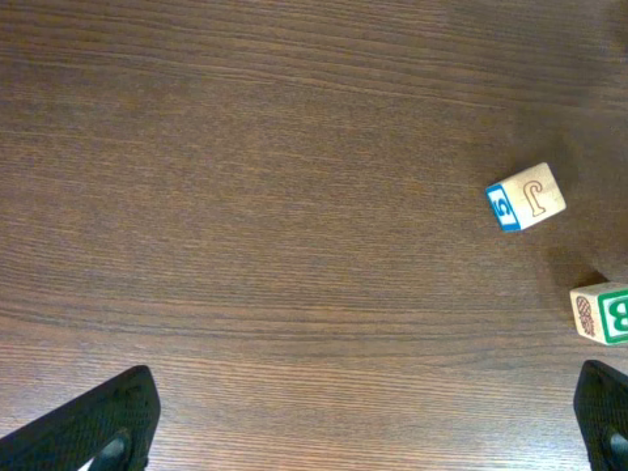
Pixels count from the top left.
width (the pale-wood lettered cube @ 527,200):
39 millimeters
